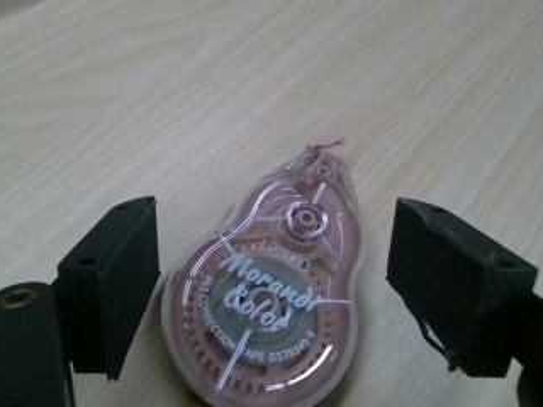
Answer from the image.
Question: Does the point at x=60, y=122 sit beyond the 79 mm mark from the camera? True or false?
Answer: true

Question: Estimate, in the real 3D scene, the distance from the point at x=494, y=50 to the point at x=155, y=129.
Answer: approximately 169 mm

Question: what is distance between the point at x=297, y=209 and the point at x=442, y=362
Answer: approximately 63 mm

